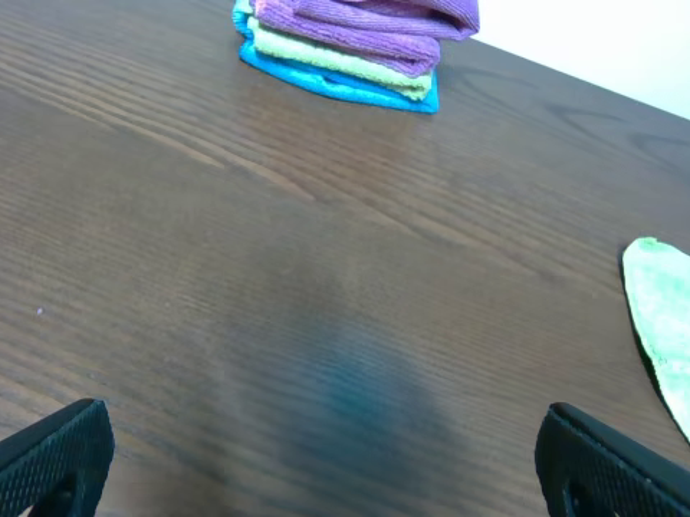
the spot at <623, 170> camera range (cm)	44.9
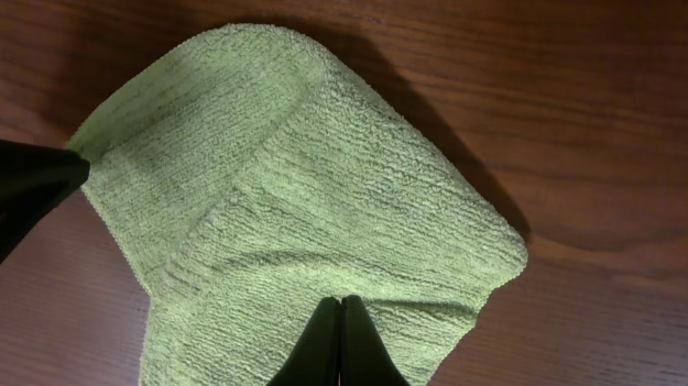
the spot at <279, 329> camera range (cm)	20.1
